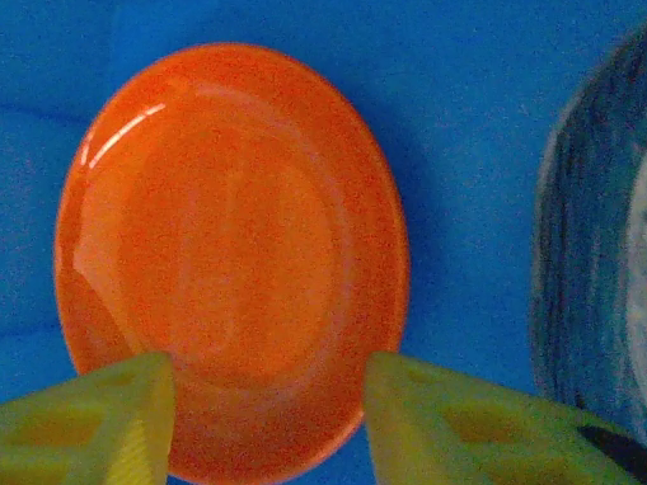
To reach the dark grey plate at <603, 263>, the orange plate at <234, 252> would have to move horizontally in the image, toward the right.
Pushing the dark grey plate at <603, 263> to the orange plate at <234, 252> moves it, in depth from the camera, farther
